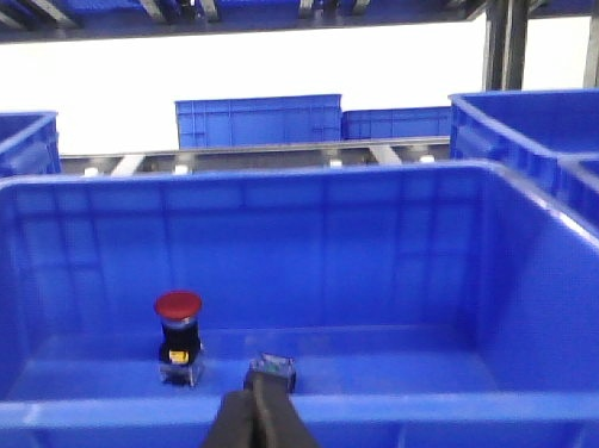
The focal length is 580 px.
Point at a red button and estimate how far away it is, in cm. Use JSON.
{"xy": [179, 304], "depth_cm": 45.8}
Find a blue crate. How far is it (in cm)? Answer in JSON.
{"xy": [307, 118], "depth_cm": 137.1}
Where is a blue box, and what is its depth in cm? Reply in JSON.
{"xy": [418, 122], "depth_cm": 162.6}
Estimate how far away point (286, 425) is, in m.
0.10
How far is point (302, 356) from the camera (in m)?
0.51
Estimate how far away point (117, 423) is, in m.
0.21
